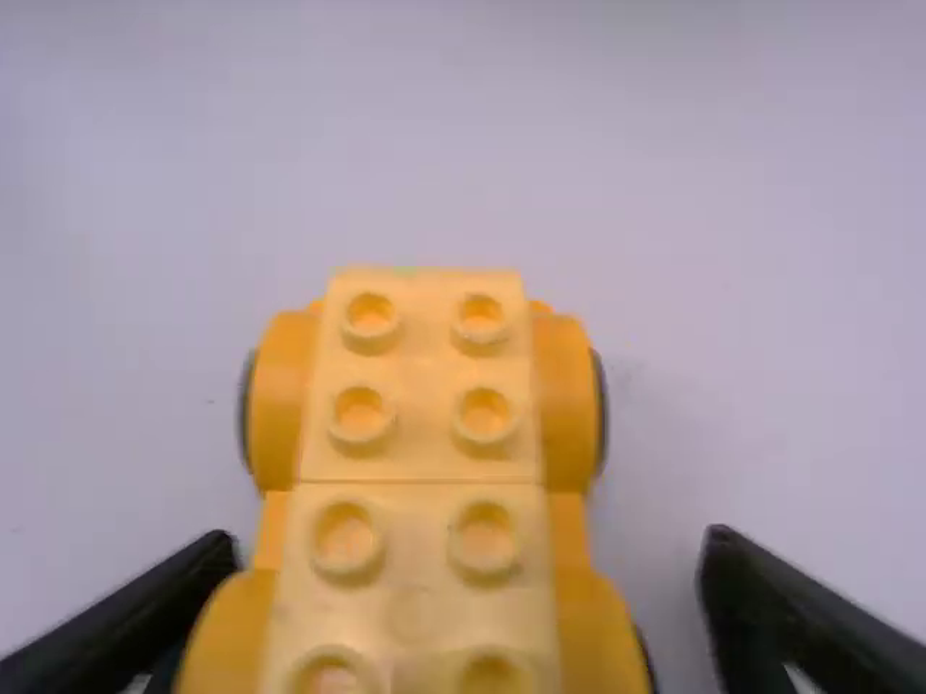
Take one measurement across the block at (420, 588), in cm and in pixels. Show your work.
Physical size: about 3.1 cm
Edge pixels: (277, 588), (551, 588)
Apparent size = 551 - 277 = 274 px
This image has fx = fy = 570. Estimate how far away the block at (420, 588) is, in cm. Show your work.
Distance = focal length * physical size / apparent size = 570 * 3.1 / 274 = 6.4 cm
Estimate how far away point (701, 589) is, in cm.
10.2
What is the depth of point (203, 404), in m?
0.120
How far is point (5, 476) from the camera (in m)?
0.109
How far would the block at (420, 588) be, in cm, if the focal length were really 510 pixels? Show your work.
Distance = focal length * physical size / apparent size = 510 * 3.1 / 274 = 5.8 cm
